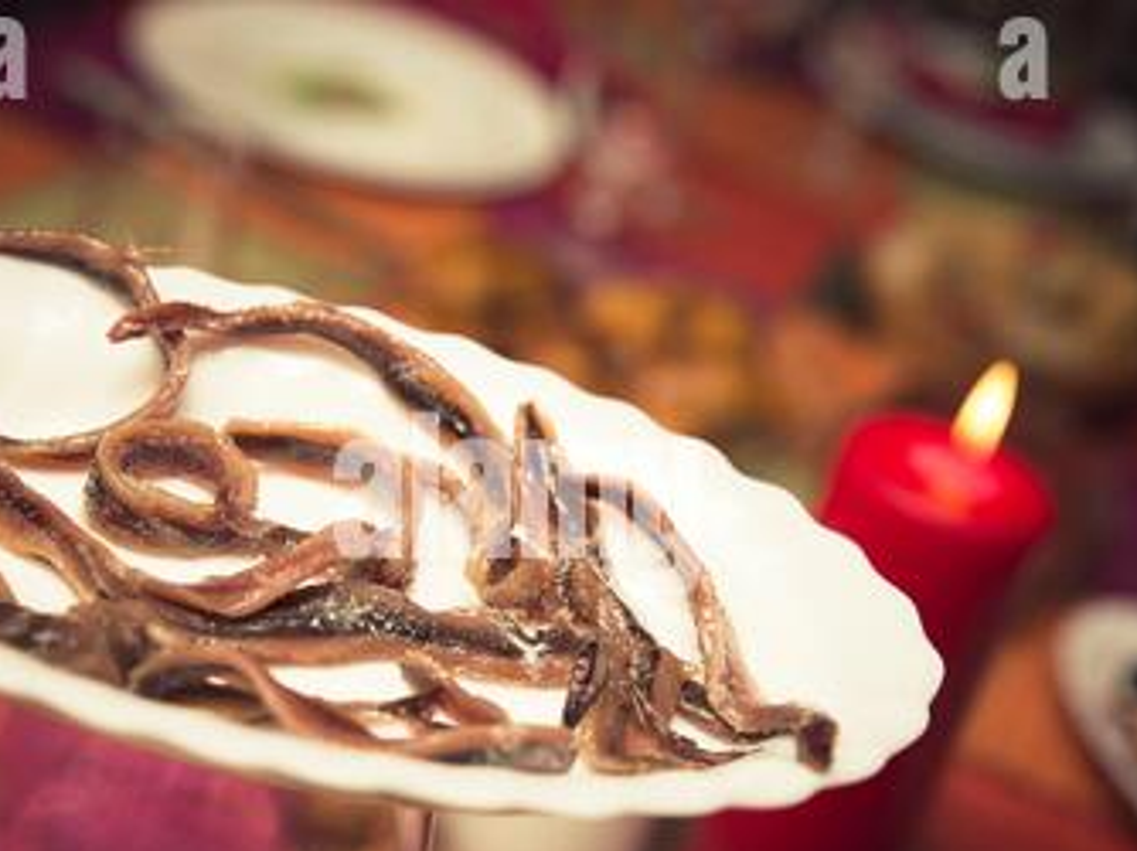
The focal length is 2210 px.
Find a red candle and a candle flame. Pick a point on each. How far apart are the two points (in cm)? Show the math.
Red candle: pixel (954, 590), depth ≈ 50.5 cm
Candle flame: pixel (985, 410), depth ≈ 49.0 cm
Offset in the image plane ≈ 4.1 cm
Depth offset = 50.5 − 49.0 = 1.5 cm
Straight-line distance = √(offset in the image plane² + depth offset²) = √(4.1² + 1.5²) = 4.4 cm
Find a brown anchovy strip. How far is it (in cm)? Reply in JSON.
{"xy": [396, 379], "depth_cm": 37.7}
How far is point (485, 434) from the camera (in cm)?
37.5
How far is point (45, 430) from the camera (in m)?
0.37
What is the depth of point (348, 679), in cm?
35.4
